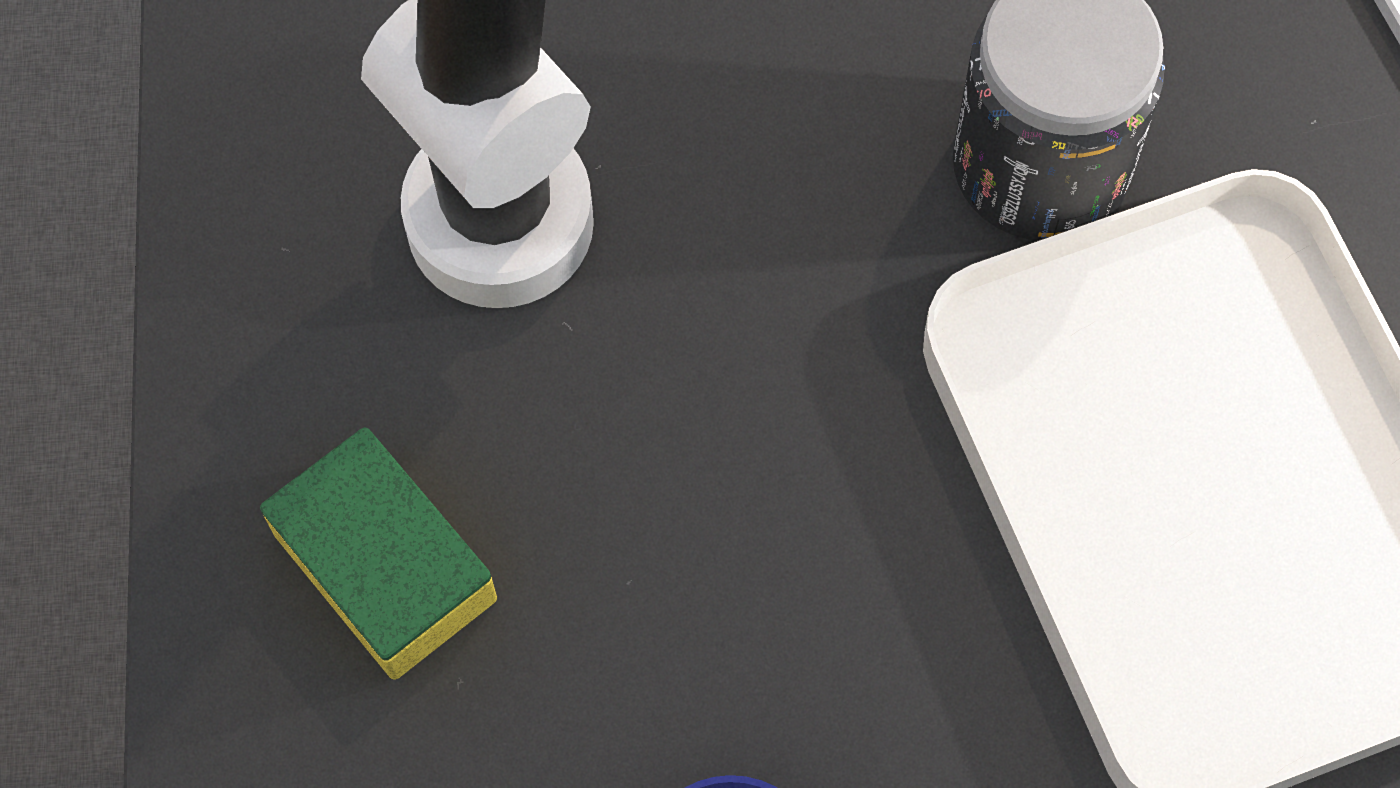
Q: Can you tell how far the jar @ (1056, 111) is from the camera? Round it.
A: approximately 1.10 m
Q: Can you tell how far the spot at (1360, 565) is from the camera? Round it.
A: approximately 1.14 m
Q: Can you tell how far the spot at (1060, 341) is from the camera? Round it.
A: approximately 1.18 m
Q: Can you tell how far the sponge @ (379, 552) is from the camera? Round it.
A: approximately 1.11 m
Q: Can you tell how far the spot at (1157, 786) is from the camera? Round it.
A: approximately 1.10 m
